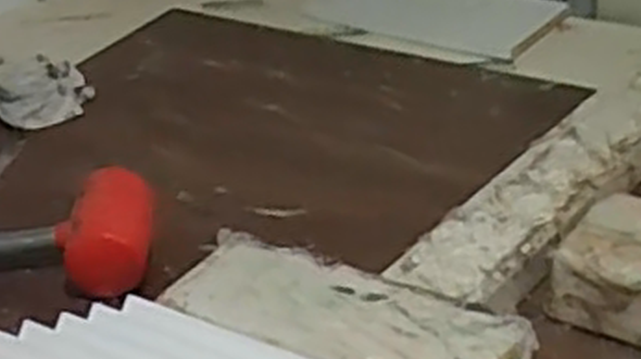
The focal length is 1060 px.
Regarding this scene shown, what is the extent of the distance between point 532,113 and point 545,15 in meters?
0.28

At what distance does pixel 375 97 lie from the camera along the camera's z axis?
1.10 metres

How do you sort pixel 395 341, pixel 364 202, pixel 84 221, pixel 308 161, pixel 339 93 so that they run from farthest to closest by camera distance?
pixel 339 93, pixel 308 161, pixel 364 202, pixel 84 221, pixel 395 341

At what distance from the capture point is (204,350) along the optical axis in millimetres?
597

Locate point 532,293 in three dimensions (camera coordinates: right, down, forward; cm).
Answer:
(15.9, 8.7, 81.1)

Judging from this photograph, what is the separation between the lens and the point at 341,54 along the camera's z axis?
122.5 centimetres

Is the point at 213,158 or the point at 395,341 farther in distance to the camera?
the point at 213,158

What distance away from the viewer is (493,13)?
4.096ft

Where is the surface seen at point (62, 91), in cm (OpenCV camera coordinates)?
(-27.5, -9.4, 111.7)

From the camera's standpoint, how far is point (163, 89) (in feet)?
3.81

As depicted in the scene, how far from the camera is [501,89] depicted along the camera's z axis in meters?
1.12

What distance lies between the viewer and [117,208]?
824mm

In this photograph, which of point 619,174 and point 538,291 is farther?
point 619,174

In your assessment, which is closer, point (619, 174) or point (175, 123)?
point (619, 174)

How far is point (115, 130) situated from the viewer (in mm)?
1082

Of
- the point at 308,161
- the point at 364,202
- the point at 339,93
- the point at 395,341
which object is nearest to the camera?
the point at 395,341

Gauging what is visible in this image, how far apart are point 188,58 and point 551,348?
62.4 centimetres

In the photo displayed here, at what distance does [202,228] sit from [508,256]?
0.27 meters

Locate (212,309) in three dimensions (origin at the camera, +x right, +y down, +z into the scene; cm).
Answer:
(-6.5, 7.9, 63.2)

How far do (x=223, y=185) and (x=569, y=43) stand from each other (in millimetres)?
502

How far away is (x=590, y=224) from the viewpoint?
0.79 metres

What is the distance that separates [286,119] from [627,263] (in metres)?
0.44

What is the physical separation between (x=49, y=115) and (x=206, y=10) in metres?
0.35
